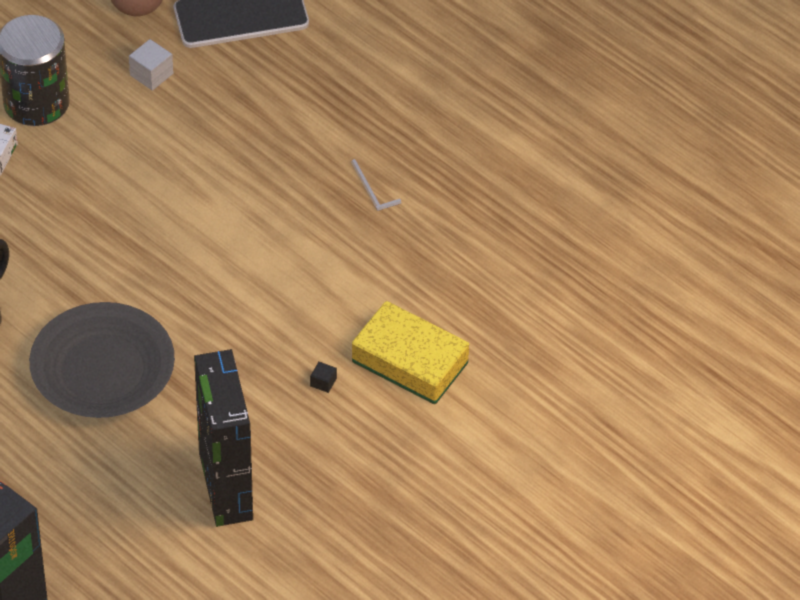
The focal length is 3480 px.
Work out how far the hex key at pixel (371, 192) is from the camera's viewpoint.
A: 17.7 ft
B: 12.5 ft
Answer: B
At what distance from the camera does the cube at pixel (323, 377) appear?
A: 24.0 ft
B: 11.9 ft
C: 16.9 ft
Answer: B
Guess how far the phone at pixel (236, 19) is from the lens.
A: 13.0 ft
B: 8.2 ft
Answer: A
